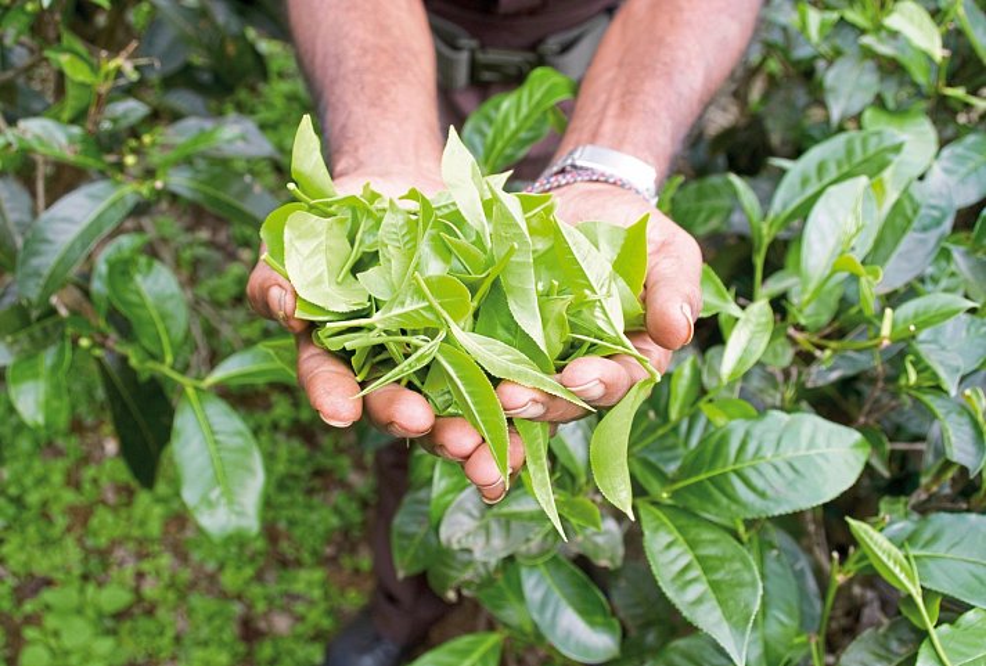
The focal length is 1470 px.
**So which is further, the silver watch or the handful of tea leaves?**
the silver watch

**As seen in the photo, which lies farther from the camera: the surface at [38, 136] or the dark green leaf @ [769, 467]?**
the surface at [38, 136]

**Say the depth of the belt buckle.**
approximately 120.7 cm

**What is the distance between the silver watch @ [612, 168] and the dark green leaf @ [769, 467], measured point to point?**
approximately 22.6 cm

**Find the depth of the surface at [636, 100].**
approximately 100.4 cm

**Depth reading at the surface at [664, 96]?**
approximately 101.3 cm

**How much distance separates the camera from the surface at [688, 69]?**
approximately 103.5 cm

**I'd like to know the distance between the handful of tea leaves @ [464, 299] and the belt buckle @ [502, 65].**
approximately 53.3 cm

